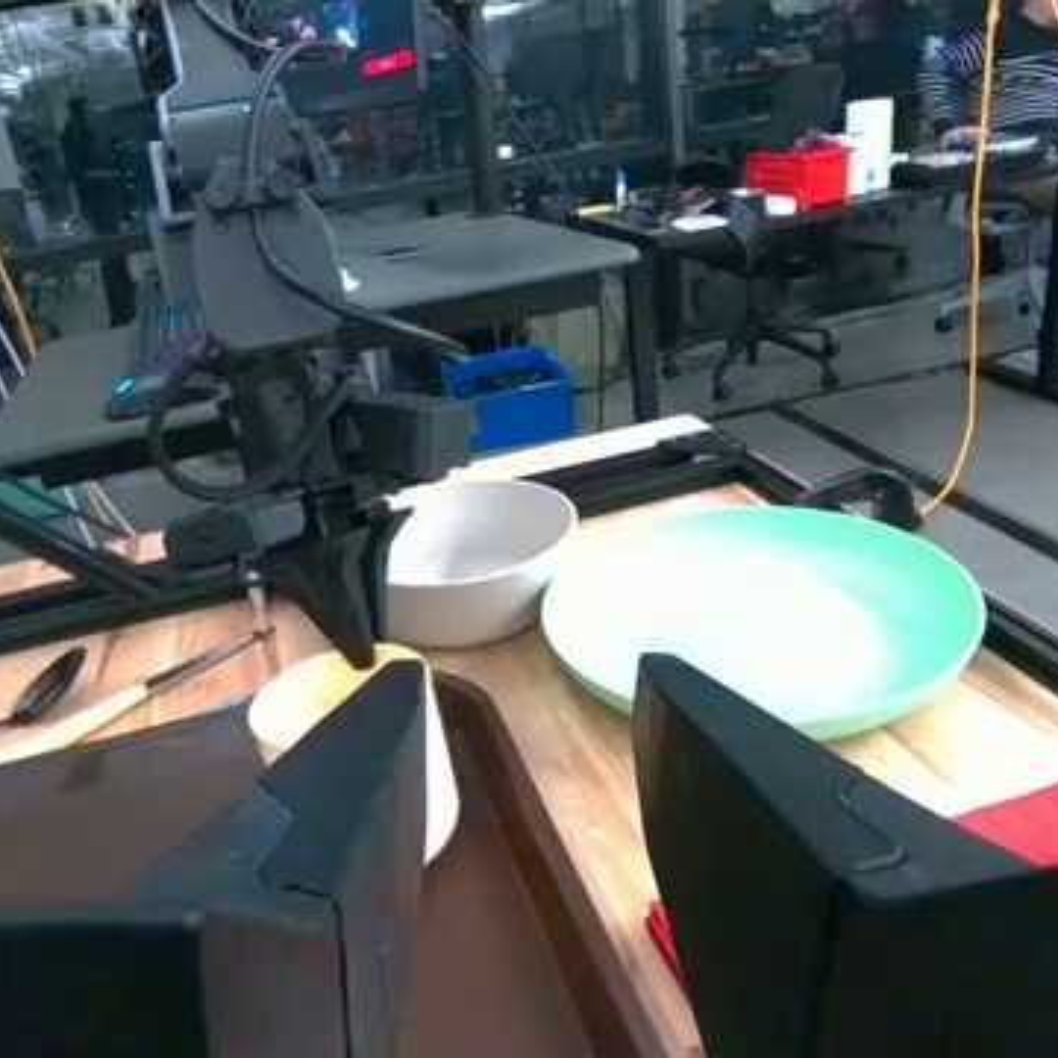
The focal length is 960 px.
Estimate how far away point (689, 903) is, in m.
0.09
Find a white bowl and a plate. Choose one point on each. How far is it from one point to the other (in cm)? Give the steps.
White bowl: at (480, 545), depth ~ 73.3 cm
Plate: at (812, 603), depth ~ 62.2 cm
Offset across the image ~ 21.5 cm
Depth offset = 73.3 - 62.2 = 11.1 cm
Total distance = sqrt(offset across the image**2 + depth offset**2) = sqrt(21.5**2 + 11.1**2) = 24.2 cm
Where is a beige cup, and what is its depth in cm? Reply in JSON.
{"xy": [283, 695], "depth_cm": 46.4}
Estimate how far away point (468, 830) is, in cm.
48.0
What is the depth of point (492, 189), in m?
1.57
